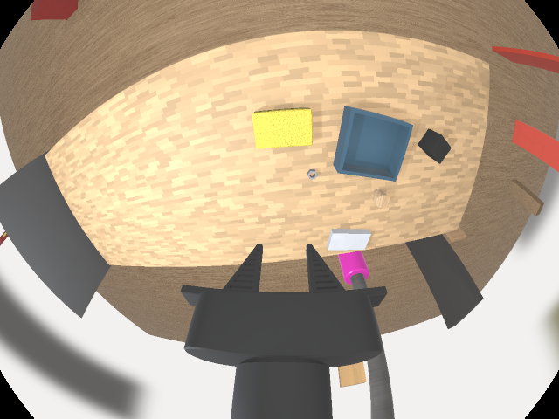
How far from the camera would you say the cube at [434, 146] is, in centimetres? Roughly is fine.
32
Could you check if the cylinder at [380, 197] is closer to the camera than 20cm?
No.
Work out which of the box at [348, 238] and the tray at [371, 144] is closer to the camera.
tray
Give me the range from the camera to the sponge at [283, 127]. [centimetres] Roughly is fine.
34
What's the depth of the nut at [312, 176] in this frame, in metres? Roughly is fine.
0.43
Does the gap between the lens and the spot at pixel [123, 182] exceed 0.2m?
Yes.
